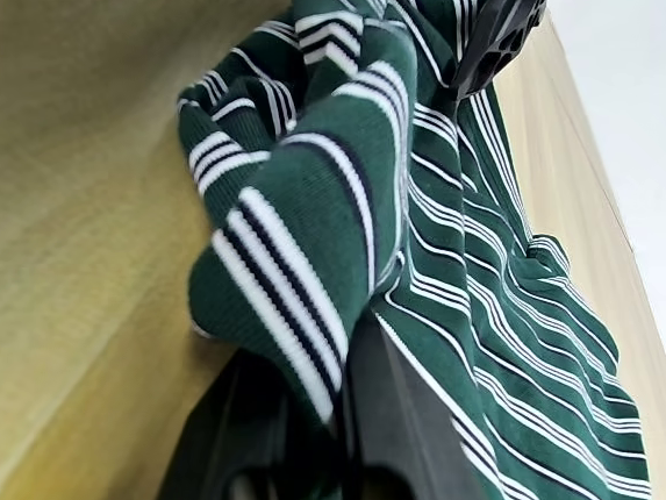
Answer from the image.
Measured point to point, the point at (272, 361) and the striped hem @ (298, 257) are 19 millimetres apart.
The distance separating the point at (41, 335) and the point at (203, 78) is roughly 86 millimetres.
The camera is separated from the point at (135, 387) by 81 millimetres.
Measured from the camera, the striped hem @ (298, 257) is 62 millimetres away.
